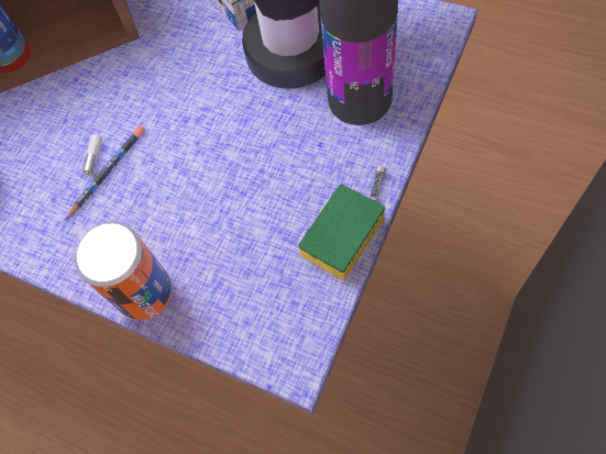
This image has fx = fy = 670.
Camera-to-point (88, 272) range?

Roughly 24.0 in.

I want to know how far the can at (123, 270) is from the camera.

Depth: 23.9 in.

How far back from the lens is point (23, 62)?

Point (23, 62) sits about 33.7 in away.

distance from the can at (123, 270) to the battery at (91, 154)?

Estimated: 9.5 in.

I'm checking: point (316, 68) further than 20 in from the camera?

yes

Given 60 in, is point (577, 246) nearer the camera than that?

yes

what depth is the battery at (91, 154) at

About 31.1 in.

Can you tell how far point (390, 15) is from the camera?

Approximately 25.2 in.

